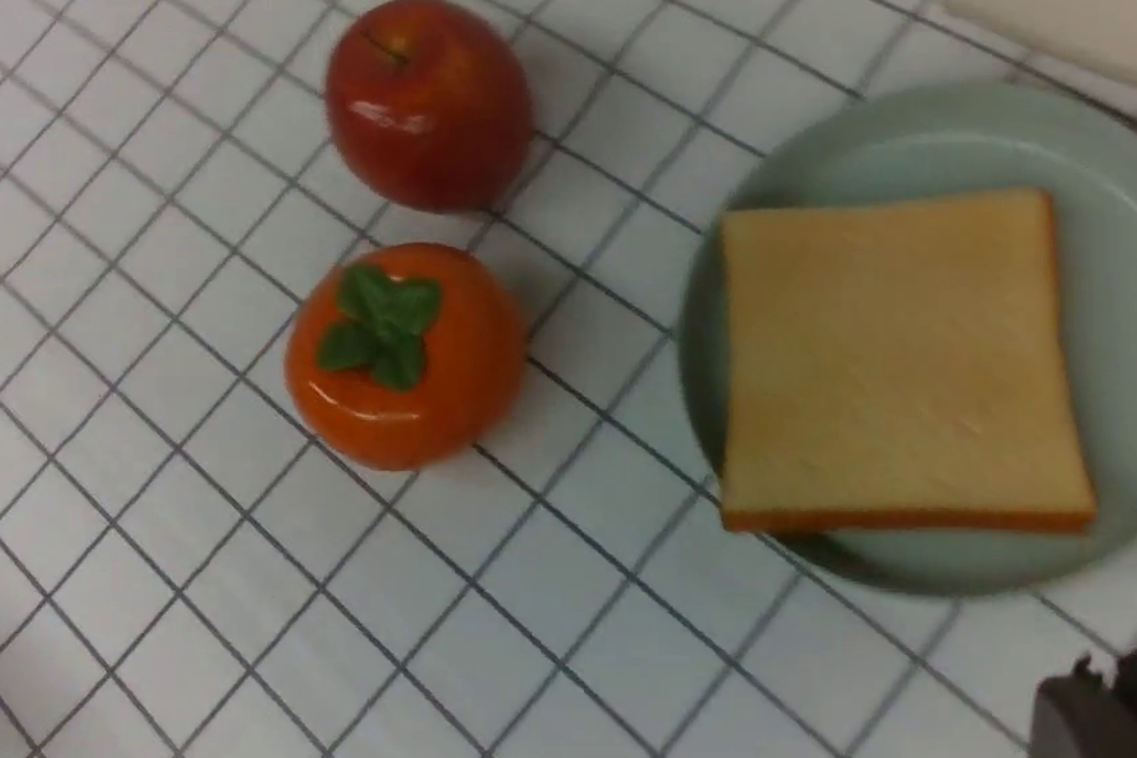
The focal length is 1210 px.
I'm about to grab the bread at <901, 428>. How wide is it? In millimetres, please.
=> 110 millimetres
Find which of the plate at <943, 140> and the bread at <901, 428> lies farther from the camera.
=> the plate
